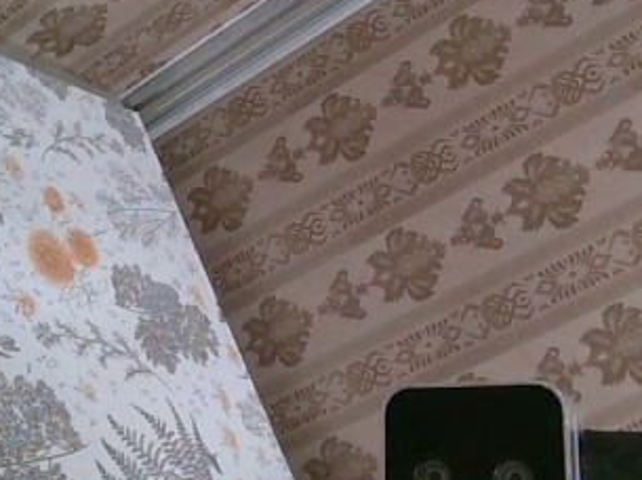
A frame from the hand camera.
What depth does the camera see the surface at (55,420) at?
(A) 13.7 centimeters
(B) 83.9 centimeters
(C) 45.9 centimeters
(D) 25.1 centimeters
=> C
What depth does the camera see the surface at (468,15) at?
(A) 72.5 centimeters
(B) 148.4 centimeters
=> A
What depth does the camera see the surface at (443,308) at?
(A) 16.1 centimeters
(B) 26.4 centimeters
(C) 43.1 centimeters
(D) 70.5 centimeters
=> D
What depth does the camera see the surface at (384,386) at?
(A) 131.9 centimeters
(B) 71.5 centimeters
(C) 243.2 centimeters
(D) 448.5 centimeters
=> B
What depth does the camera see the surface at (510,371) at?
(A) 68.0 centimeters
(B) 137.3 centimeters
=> A
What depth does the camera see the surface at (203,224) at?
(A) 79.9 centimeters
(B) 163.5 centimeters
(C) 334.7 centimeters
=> A
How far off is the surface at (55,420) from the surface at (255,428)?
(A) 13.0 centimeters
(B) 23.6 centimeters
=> B
